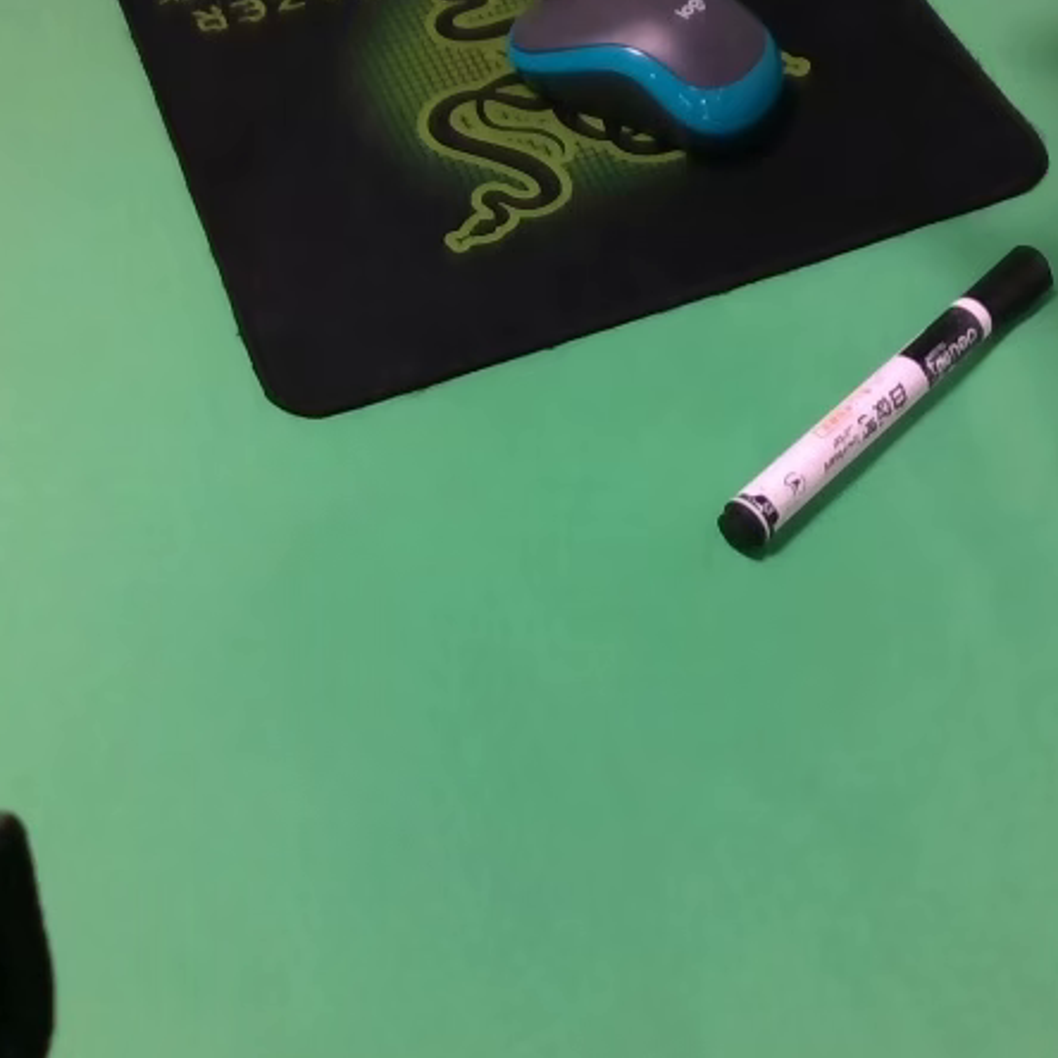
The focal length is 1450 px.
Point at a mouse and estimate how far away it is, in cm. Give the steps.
Pixel: (654, 51)
Endpoints: (530, 9), (781, 92)
Apparent size = √((781 - 530)² + (92 - 9)²) = 264 px
Real size ≈ 9.2 cm
Distance from the camera = focal length × real size / apparent size = 1450 × 9.2 / 264 = 50.5 cm
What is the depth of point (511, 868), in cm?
36.6
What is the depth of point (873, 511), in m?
0.425
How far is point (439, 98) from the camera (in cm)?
51.3
